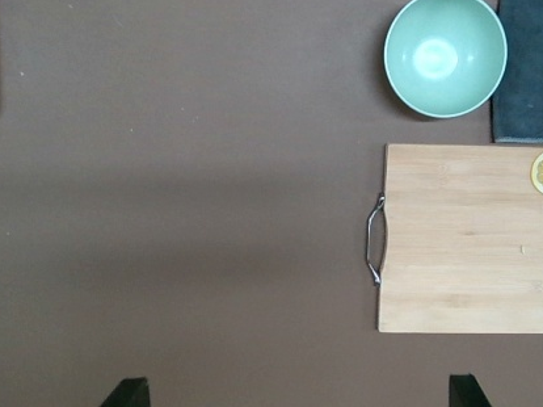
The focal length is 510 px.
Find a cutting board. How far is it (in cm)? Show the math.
Location: (479, 250)
Edges: (513, 146), (513, 332)
Span in the image = 332 - 146 = 186 px
True span ≈ 23.7 cm
Depth = focal length · true span / span in the image = 510 · 23.7 / 186 = 65.0 cm
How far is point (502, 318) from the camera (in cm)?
64.1
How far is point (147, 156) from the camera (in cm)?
59.4
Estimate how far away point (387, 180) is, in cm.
60.1
